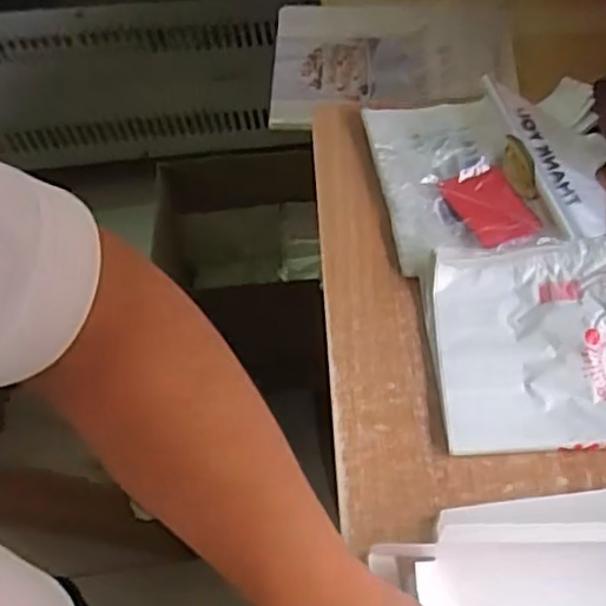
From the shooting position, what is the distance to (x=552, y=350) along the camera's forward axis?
0.539 metres

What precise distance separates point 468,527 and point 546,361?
0.157 metres

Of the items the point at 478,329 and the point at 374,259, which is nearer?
the point at 478,329

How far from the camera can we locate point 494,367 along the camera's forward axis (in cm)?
54.5

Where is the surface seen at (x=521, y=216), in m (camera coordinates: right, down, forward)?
(0.194, -0.075, 0.611)

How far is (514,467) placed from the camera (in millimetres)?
502

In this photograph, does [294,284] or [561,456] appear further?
[294,284]

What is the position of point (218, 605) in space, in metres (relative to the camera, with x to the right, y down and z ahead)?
(-0.124, 0.485, 1.170)

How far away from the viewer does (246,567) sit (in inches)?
13.54

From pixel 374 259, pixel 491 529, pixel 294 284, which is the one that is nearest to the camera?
pixel 491 529

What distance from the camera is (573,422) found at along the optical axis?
509 millimetres

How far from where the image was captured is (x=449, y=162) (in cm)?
65.4

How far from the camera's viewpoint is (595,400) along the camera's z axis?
0.518 meters

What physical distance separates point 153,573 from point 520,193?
87.8 centimetres

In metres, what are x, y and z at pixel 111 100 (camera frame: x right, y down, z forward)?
(-0.358, -0.393, 1.546)

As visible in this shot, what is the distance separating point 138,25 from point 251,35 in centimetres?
18.8

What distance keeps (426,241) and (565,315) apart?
133 mm

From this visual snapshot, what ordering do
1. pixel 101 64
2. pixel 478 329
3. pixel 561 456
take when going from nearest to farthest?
pixel 561 456, pixel 478 329, pixel 101 64

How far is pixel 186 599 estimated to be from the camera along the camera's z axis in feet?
3.841

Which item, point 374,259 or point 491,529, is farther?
point 374,259

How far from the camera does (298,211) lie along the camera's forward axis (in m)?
1.337

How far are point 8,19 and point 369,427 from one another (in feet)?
3.688

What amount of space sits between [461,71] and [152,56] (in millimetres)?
736
